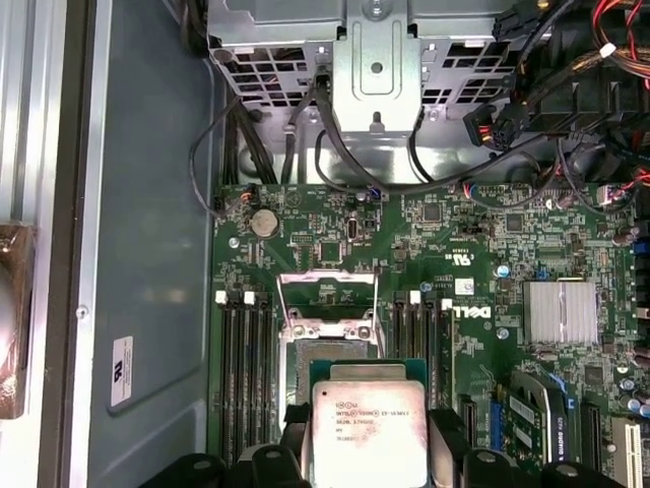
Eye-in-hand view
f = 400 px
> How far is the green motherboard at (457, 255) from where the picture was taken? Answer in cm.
28.9
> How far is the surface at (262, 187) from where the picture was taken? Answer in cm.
30.3
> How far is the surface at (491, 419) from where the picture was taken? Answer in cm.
27.8
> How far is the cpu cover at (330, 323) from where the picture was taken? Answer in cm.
28.5
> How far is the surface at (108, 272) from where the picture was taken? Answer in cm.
17.4
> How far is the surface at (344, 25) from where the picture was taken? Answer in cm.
22.4
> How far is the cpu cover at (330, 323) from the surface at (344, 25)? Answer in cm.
18.8
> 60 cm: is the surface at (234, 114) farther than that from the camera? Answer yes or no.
No
